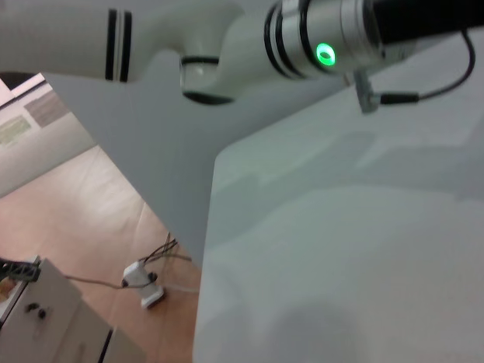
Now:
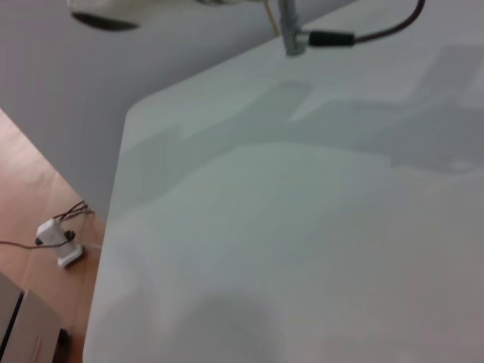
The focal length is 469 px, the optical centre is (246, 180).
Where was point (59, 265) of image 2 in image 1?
[142, 305]
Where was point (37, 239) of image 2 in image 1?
[124, 280]
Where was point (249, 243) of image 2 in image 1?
[326, 266]
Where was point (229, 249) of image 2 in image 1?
[309, 270]
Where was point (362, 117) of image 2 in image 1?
[422, 160]
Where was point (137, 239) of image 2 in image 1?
[231, 264]
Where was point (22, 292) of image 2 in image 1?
[111, 329]
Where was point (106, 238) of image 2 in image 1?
[204, 264]
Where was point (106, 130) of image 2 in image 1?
[197, 177]
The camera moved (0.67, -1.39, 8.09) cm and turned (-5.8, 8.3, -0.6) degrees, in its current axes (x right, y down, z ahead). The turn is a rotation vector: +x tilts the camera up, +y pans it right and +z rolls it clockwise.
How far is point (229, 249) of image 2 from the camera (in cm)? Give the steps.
Same point in image 1: (309, 270)
Lens distortion: small
With the camera's turn undone = (309, 270) rotated by (5.8, -8.3, 0.6) degrees = (240, 221)
Parallax in y = 221 - 249 = -28 px
Pixels from centre = 221 - 180 = 41 px
Depth = (focal length * move down - pixels from centre * move ahead) / parallax = (469 * (-1.39) - 41 * 8.09) / (-28) = (-651.91 - 331.69) / (-28) = -983.6 / (-28) = 35.1 cm
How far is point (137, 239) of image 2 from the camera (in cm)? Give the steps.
Same point in image 1: (231, 264)
Lens distortion: small
With the camera's turn undone = (231, 264) rotated by (5.8, -8.3, 0.6) degrees = (162, 216)
Parallax in x = 162 - 137 = 25 px
Pixels from centre = 162 - 246 = -84 px
Depth = (focal length * move right - pixels from centre * move ahead) / parallax = (469 * 0.67 - (-84) * 8.09) / 25 = (314.23 - (-679.56)) / 25 = 993.79 / 25 = 39.8 cm
